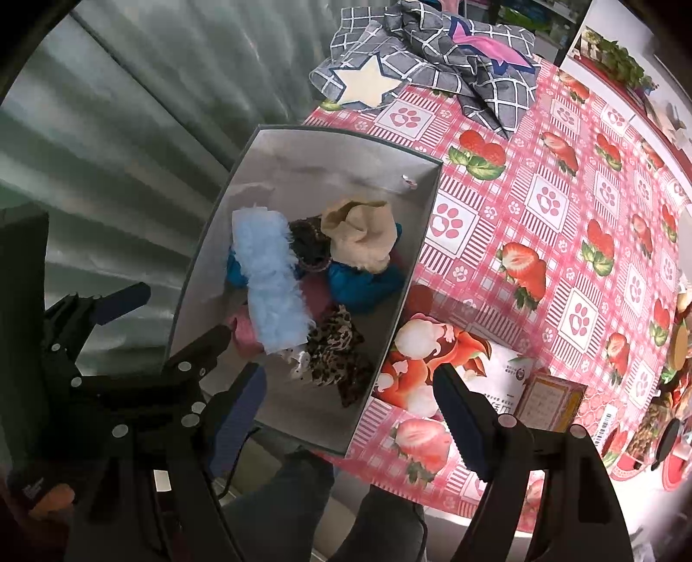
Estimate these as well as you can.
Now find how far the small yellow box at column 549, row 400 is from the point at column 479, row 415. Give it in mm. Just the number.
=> 175
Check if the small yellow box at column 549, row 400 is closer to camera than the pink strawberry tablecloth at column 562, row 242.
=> Yes
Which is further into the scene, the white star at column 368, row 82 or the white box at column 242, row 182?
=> white star
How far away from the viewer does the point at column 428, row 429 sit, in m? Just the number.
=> 0.283
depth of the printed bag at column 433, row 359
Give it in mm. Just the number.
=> 229
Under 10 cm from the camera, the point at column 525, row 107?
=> No
